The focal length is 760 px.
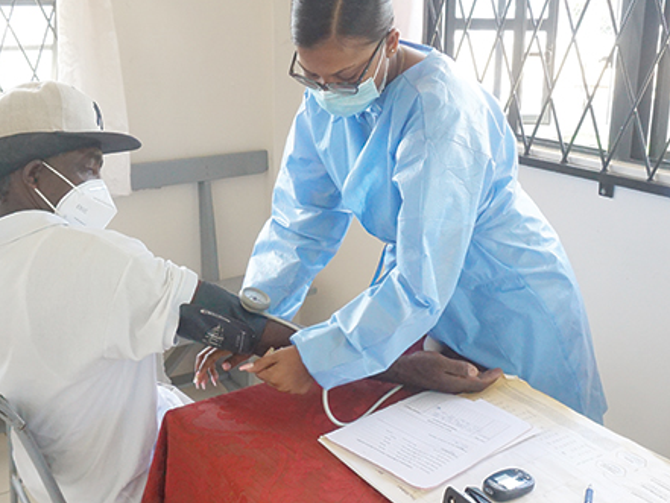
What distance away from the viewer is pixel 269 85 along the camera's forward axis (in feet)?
10.4

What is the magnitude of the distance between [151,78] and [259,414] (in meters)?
1.97

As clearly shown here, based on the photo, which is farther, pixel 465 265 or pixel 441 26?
pixel 441 26

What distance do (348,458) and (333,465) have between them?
0.08 feet

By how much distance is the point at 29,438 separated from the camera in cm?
121

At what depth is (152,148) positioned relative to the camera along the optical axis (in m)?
2.93

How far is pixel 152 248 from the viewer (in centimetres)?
302

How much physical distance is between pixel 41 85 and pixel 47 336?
0.43 meters

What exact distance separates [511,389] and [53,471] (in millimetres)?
836

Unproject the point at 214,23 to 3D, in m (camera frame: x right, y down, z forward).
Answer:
(-0.47, -0.89, 2.98)

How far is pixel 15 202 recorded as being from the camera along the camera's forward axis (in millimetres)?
1284

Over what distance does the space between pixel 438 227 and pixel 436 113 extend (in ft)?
0.61

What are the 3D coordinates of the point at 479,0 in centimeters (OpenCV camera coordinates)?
(46, -80, 244)

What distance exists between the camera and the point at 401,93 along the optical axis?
4.15 feet

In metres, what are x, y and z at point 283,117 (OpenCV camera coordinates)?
(-0.21, -0.55, 3.15)

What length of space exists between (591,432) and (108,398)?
80 cm

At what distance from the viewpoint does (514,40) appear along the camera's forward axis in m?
2.37

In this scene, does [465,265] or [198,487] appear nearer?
[198,487]

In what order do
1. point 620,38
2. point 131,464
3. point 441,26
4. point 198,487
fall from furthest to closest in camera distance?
point 441,26
point 620,38
point 131,464
point 198,487

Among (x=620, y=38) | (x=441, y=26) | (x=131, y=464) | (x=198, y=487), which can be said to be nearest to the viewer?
(x=198, y=487)

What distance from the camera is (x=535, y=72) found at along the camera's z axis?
231 cm

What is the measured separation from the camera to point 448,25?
8.50ft

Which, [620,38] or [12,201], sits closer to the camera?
[12,201]
